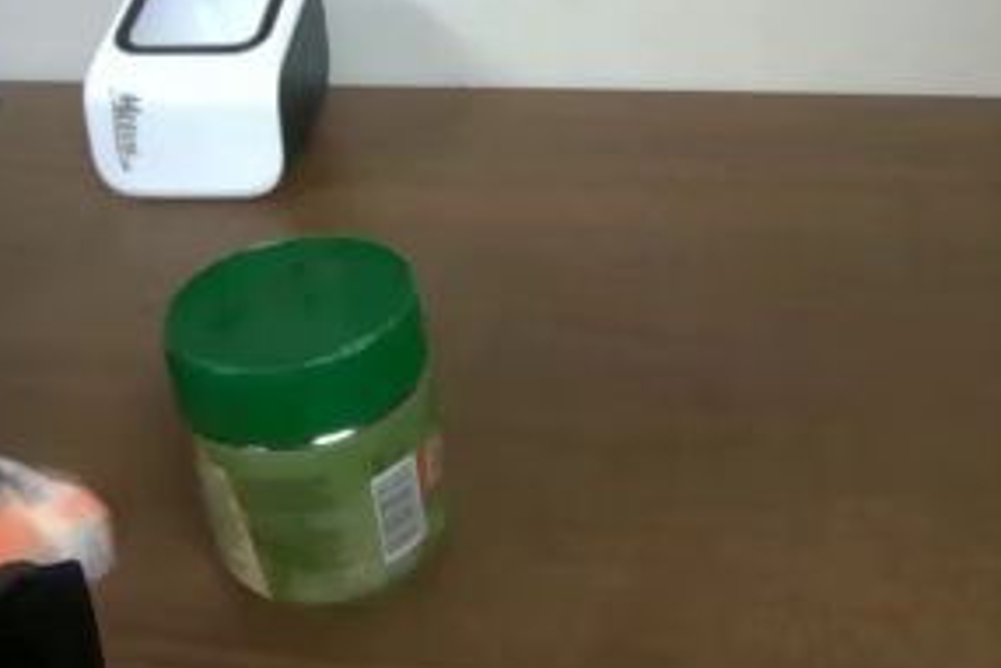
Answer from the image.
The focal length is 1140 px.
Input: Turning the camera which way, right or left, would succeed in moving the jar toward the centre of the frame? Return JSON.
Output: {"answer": "left"}
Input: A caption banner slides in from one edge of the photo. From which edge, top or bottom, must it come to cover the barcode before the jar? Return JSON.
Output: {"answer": "bottom"}
